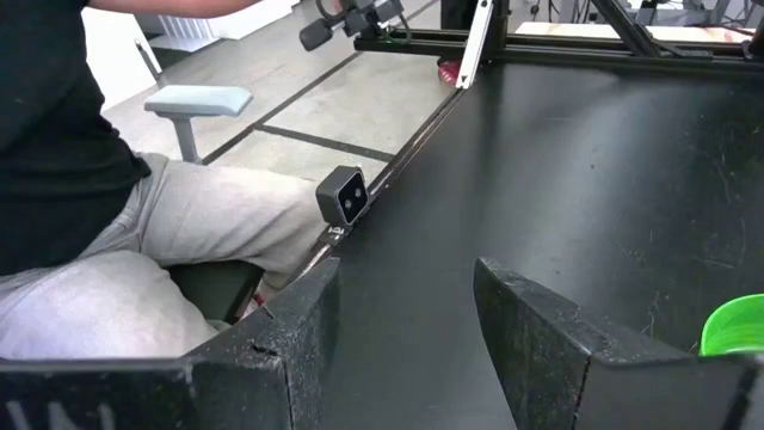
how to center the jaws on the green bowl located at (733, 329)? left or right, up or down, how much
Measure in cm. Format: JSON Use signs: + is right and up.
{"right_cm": 21.1, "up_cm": -9.8}
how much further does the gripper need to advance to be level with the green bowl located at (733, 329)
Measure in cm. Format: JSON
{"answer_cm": 10.7}
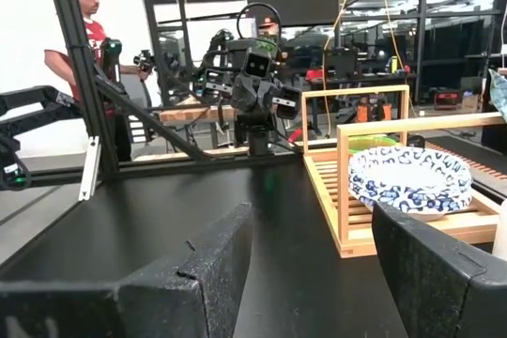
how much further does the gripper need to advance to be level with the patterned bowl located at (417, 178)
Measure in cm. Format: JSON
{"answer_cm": 34.8}
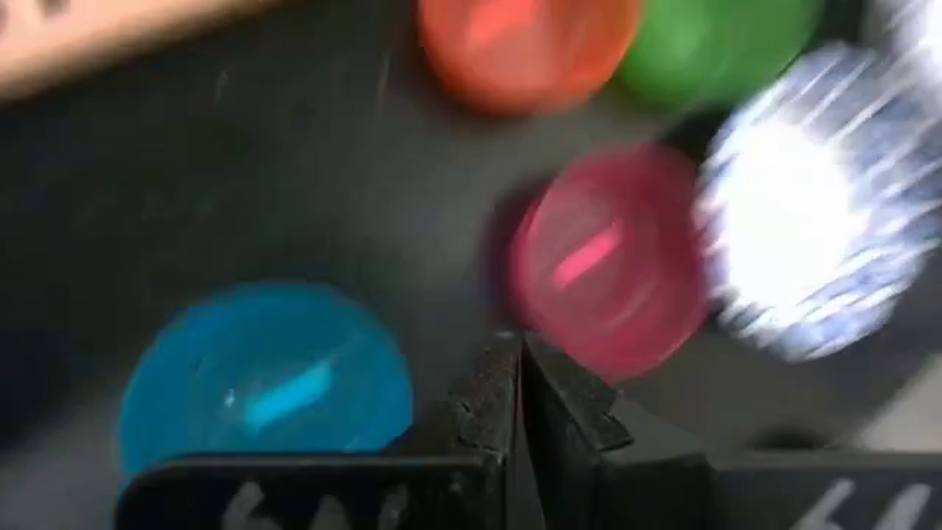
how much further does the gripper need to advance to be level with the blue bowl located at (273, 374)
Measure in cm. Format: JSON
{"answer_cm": 12.5}
